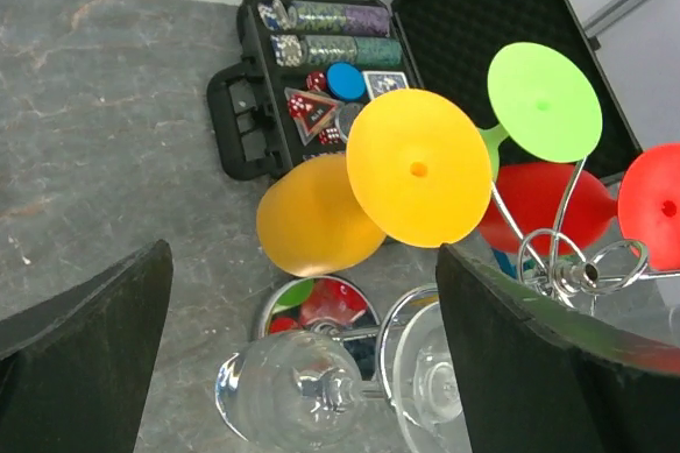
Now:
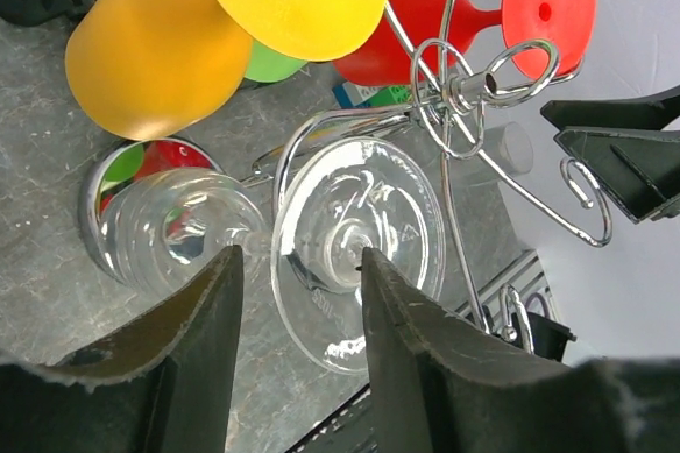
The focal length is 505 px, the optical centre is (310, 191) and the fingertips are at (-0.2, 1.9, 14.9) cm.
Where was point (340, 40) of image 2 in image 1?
[447, 233]
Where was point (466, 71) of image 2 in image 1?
[579, 257]
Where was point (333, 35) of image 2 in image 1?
[442, 229]
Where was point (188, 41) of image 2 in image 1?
[342, 213]
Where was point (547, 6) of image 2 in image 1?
[672, 203]
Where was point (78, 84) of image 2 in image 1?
[262, 231]
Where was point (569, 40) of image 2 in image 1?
out of view
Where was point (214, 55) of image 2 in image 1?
[362, 224]
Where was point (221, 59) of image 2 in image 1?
[367, 228]
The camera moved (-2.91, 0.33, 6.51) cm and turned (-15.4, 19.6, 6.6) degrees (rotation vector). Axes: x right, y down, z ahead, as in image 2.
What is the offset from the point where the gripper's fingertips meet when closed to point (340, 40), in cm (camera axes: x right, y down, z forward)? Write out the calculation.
Match in image 1: (447, 233)
Lens distortion: small
Without the rotation = (447, 233) rotated by (15.4, -19.6, -6.6) degrees = (267, 90)
Shift in x = 267 - 340 = -73 px
Pixels from centre = 267 - 310 = -43 px
Depth = (focal length * move right - pixels from centre * move ahead) / shift = (505 * (-2.91) - (-43) * 6.51) / (-73) = (-1469.55 - (-279.93)) / (-73) = -1189.62 / (-73) = 16.3 cm
Right of the camera = (x - centre x) * depth / focal length = (340 - 310) * 16.3 / 505 = 1.0 cm
Down from the camera = (y - centre y) * depth / focal length = (40 - 191) * 16.3 / 505 = -4.9 cm
From the fingertips = (right, down, depth) - fingertips = (1.0, -4.9, 16.3) - (-0.2, 1.9, 14.9) = (1.2, -6.8, 1.4) cm
Between the fingers? no
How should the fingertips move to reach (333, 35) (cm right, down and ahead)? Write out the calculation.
Match in image 1: (442, 229)
Lens distortion: small
Without the rotation = (442, 229) rotated by (15.4, -19.6, -6.6) degrees = (262, 86)
Shift in x = 262 - 333 = -71 px
Pixels from centre = 262 - 310 = -48 px
Depth = (focal length * move right - pixels from centre * move ahead) / shift = (505 * (-2.91) - (-48) * 6.51) / (-71) = (-1469.55 - (-312.48)) / (-71) = -1157.07 / (-71) = 16.3 cm
Right of the camera = (x - centre x) * depth / focal length = (333 - 310) * 16.3 / 505 = 0.7 cm
Down from the camera = (y - centre y) * depth / focal length = (35 - 191) * 16.3 / 505 = -5.0 cm
From the fingertips = (right, down, depth) - fingertips = (0.7, -5.0, 16.3) - (-0.2, 1.9, 14.9) = (0.9, -6.9, 1.4) cm
Between the fingers? no
